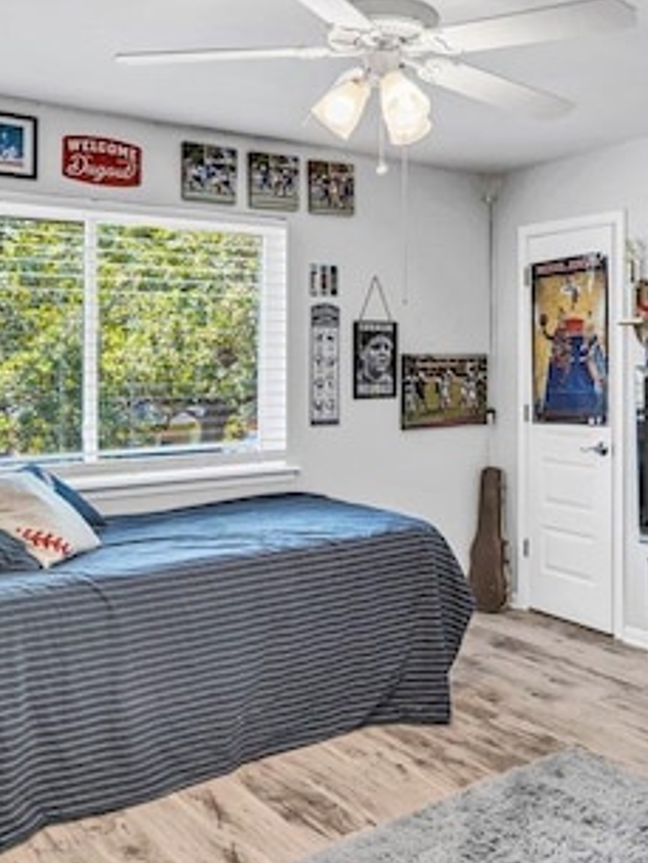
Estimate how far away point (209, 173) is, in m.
4.273
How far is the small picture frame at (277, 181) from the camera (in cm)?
448.4
